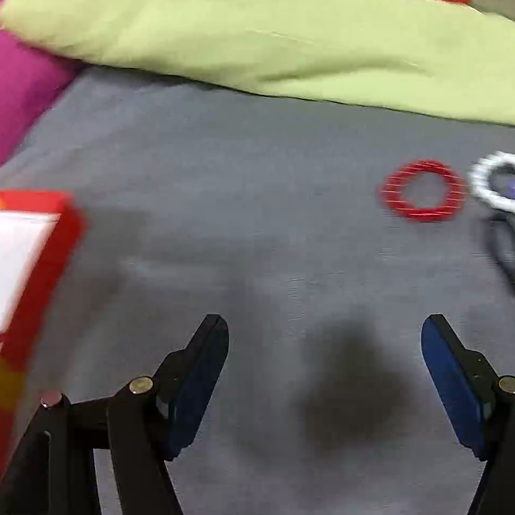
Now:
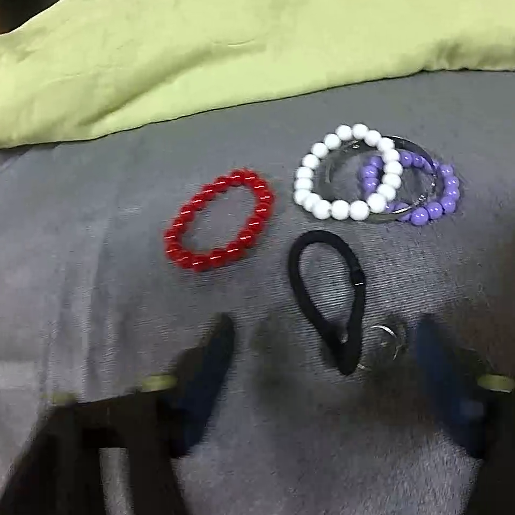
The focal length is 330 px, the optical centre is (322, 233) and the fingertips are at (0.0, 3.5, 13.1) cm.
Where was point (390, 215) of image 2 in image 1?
out of view
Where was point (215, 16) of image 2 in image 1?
[397, 32]
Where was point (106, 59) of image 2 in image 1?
[305, 32]
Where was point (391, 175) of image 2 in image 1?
out of view
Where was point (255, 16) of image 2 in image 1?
[427, 44]
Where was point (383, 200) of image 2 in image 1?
out of view
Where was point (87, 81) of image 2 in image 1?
[284, 43]
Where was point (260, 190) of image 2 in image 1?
[450, 179]
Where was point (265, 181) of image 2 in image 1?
[450, 173]
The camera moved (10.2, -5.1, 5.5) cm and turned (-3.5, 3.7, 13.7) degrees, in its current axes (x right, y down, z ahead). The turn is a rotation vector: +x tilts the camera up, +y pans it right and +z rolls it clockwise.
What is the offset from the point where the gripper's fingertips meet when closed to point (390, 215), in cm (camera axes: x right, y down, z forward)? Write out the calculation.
Same point in image 1: out of view, so can't triangulate
Estimated depth: about 16.3 cm
Right of the camera = (x - centre x) * depth / focal length = (390 - 322) * 16.3 / 330 = 3.4 cm
Down from the camera = (y - centre y) * depth / focal length = (215 - 233) * 16.3 / 330 = -0.9 cm
Offset = (right, down, depth) - fingertips = (3.4, -0.9, 16.3) - (0.0, 3.5, 13.1) = (3.4, -4.4, 3.2) cm
Would closing now pinch that exact spot? no
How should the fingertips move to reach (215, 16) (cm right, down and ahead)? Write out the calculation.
Same point in image 1: (397, 32)
Lens distortion: too large to triangulate
Estimated depth: about 23.1 cm
Right of the camera: about -9.3 cm
Down from the camera: about -18.9 cm
Offset = (right, down, depth) - fingertips = (-9.3, -18.9, 23.1) - (0.0, 3.5, 13.1) = (-9.3, -22.4, 10.0) cm
Would closing now pinch that exact spot? no
